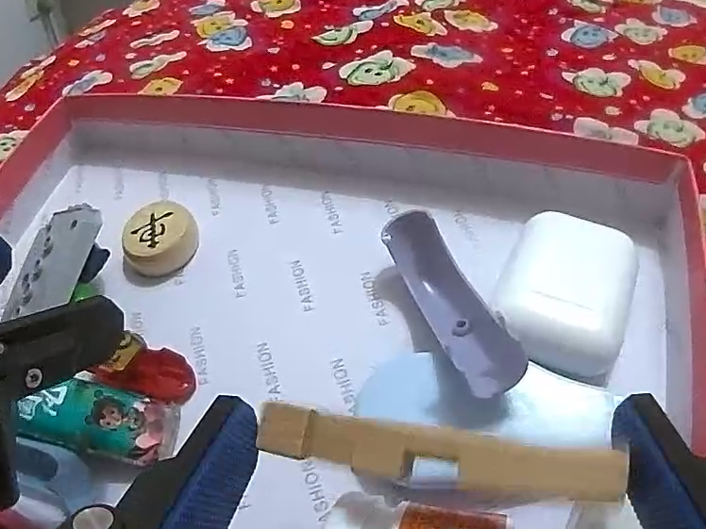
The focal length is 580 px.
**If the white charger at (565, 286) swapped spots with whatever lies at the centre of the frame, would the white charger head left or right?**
Left

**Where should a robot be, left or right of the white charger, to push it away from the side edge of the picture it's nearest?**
Right

